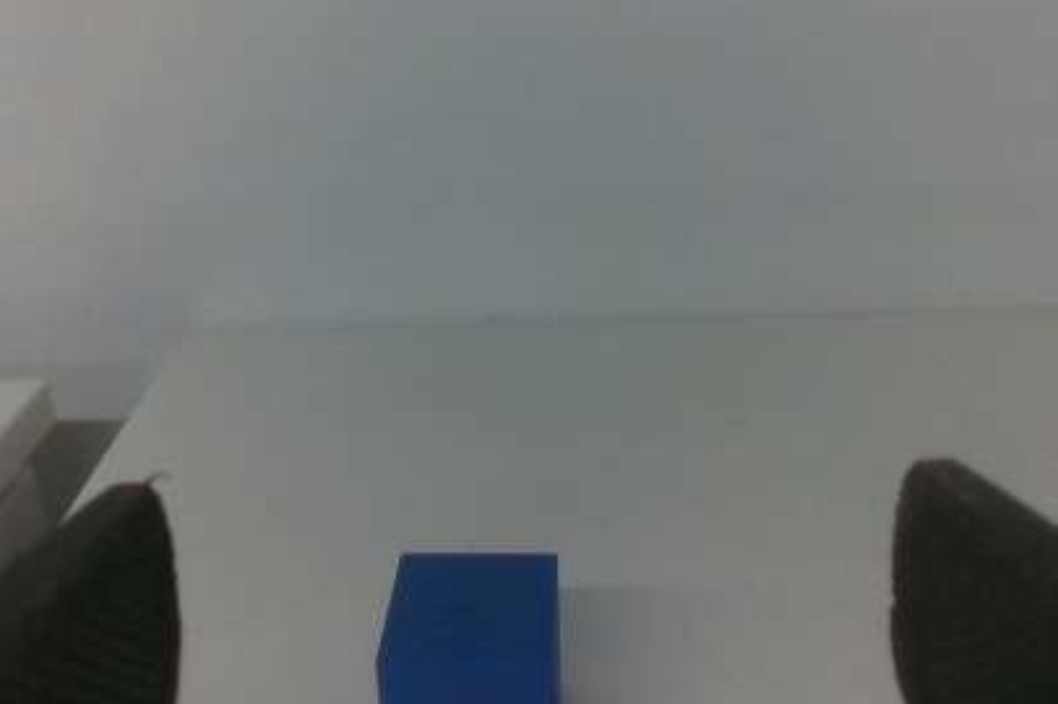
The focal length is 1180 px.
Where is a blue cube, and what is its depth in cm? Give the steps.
Pixel: (470, 645)
Opposite edges: (384, 638), (558, 638)
Size in the image = 558 - 384 = 174 px
Actual size: about 5.1 cm
Distance = focal length * actual size / size in the image = 1180 * 5.1 / 174 = 34.6 cm
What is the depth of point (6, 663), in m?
0.084
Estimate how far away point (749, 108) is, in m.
0.612
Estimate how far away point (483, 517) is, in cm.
48.9
